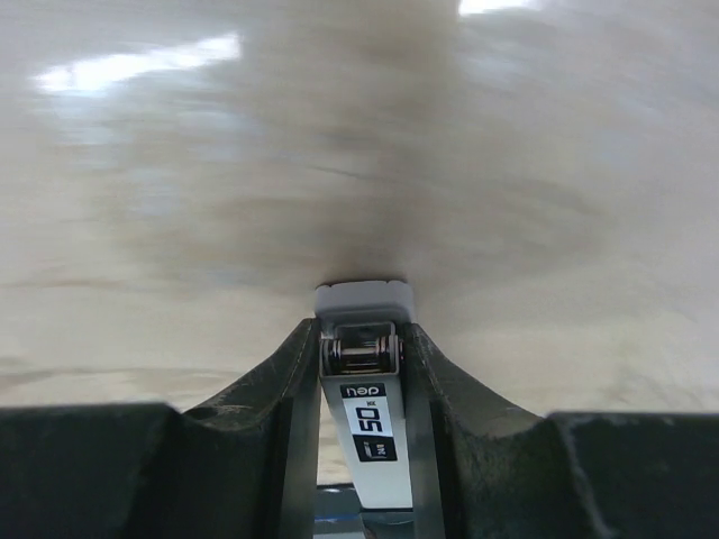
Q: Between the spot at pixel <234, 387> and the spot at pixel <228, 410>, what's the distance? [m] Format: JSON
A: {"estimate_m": 0.012}
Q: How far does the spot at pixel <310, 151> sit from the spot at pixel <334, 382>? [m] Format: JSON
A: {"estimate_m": 0.064}
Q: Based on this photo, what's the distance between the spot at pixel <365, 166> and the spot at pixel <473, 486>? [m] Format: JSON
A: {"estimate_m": 0.082}
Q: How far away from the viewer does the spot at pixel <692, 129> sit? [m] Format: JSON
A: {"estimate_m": 0.106}
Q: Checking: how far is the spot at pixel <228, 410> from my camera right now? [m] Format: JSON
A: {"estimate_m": 0.074}
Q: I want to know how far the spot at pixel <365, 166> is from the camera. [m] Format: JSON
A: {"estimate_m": 0.112}
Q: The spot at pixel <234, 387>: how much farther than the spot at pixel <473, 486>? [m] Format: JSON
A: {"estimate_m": 0.034}
